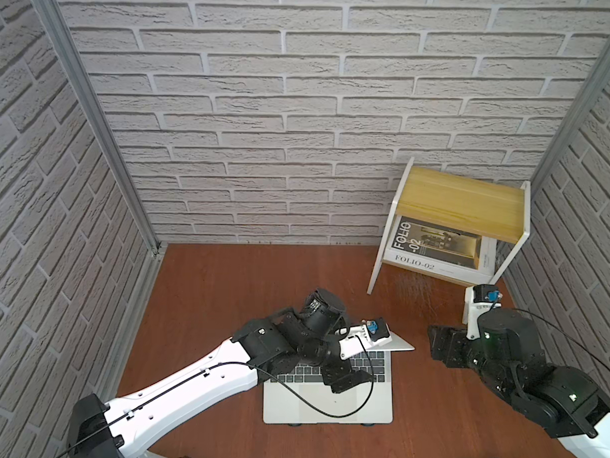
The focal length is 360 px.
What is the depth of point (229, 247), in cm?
123.2
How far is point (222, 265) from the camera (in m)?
1.18
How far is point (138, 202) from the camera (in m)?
1.11
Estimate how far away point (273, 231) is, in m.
1.23
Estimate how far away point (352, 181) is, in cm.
107.3
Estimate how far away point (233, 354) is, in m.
0.49
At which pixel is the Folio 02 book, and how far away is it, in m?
(417, 242), 0.962 m
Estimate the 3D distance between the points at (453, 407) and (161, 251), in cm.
101.3
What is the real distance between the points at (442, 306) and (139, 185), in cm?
97.7
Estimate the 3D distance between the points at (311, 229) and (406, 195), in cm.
40.1
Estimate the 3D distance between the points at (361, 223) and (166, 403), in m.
0.90
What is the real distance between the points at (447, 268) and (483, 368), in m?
0.41
